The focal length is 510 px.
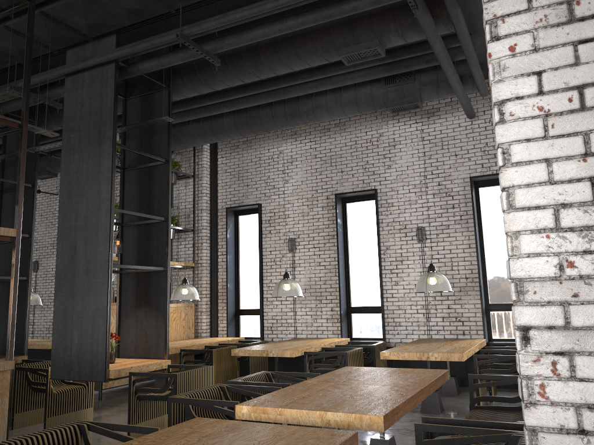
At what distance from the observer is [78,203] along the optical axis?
5.92m

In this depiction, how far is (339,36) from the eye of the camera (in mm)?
5940

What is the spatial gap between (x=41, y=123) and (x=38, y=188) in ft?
19.1

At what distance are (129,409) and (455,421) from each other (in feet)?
12.2

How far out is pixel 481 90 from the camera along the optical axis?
7262 mm

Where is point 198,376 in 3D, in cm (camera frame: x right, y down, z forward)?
(-106, 177, 551)

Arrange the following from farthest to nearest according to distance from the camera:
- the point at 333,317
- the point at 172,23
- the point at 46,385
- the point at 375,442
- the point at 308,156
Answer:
the point at 308,156 → the point at 333,317 → the point at 172,23 → the point at 46,385 → the point at 375,442

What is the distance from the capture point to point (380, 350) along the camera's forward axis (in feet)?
26.1

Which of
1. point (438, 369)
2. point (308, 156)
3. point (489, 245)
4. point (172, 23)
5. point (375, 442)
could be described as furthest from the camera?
point (308, 156)

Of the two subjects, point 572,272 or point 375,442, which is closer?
point 572,272

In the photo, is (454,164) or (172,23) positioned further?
(454,164)

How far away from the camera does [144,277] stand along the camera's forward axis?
6620 mm

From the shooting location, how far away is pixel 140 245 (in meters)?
6.72

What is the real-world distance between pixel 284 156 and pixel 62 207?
498 centimetres

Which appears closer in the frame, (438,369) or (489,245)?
(438,369)

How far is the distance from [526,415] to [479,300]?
717cm

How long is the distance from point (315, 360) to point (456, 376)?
96.9 inches

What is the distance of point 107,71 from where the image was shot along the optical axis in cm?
602

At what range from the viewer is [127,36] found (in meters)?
6.94

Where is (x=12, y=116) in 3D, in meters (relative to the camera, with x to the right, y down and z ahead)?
(-4.61, -1.54, 8.33)

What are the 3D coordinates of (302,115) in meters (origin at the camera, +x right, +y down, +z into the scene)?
(0.09, -1.57, 8.31)

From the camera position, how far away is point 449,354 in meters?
6.02

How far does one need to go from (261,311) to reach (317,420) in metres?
6.87
